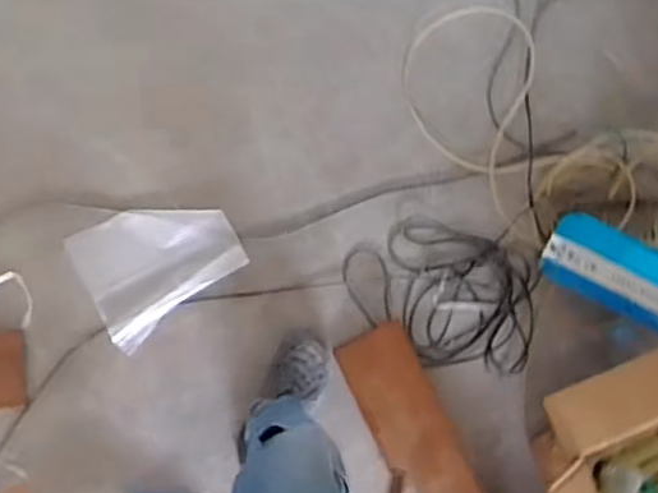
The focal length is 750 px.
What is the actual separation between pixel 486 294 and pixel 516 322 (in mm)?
85

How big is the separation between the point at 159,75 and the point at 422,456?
3.022ft

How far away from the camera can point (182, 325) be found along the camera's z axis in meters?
1.52

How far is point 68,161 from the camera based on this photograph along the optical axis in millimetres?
1533

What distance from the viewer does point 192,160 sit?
5.076 feet

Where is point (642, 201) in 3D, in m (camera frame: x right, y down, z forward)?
(0.668, -0.096, 1.550)

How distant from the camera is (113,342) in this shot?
1.51 metres

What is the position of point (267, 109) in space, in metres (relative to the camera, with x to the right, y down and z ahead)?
(-0.119, -0.280, 1.555)

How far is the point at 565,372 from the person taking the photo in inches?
61.19

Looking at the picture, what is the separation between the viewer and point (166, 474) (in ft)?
4.88

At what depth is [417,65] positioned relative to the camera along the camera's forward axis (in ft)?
5.22

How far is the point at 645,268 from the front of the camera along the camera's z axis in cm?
145.4

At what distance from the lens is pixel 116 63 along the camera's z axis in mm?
1564

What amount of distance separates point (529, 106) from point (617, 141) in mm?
203

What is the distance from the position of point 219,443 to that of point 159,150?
59.7 centimetres

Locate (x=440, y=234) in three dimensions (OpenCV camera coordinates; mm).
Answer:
(234, -24, 1545)

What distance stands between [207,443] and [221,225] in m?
0.43

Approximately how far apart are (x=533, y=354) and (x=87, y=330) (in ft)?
2.92
